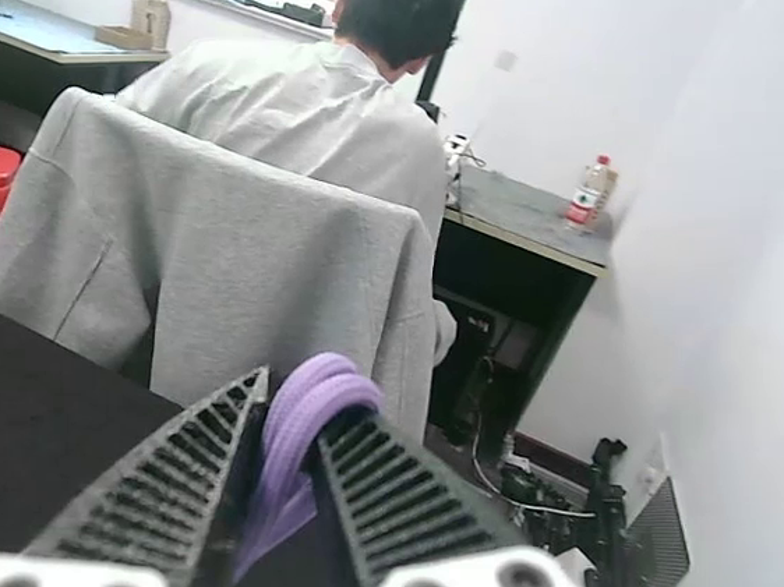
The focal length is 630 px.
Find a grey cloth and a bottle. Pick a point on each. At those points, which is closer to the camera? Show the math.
Grey cloth: pixel (140, 236), depth ≈ 83.8 cm
Bottle: pixel (599, 180), depth ≈ 190.3 cm
Depths: 83.8 < 190.3
Closer: grey cloth
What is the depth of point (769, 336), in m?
1.289
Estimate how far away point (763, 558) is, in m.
0.981
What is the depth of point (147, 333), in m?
0.887
